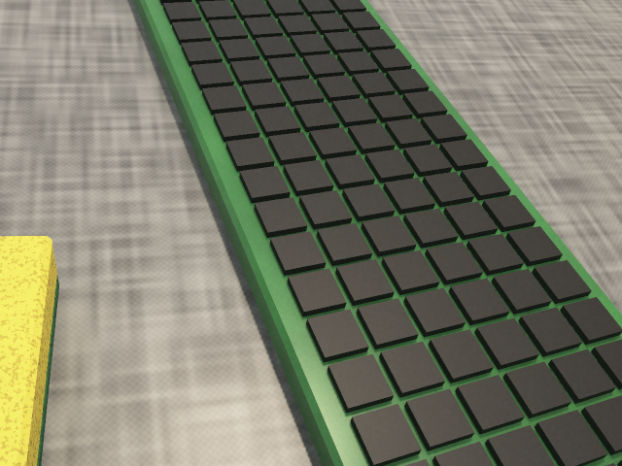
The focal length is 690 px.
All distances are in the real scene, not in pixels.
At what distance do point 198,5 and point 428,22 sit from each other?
143 millimetres

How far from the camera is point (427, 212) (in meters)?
0.280

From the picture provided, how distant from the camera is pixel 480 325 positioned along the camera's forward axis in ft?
0.812

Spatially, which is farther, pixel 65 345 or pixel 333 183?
pixel 333 183

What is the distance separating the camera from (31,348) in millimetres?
201

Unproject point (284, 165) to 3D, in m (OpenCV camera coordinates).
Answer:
(-0.011, -0.028, 0.286)

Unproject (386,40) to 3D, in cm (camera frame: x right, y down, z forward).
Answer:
(4.0, -10.3, 36.9)

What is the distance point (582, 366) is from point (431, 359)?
5.4 centimetres

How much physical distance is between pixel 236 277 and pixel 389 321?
6.2 centimetres

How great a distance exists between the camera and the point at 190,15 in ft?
1.169

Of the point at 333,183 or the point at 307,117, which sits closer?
the point at 333,183

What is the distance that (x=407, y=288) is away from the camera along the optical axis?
25.0 centimetres

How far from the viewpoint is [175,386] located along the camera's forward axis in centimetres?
22.8

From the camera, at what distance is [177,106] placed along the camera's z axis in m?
0.325

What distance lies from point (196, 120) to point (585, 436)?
0.196 metres

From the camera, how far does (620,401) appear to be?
0.755 feet

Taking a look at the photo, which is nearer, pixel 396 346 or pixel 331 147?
pixel 396 346
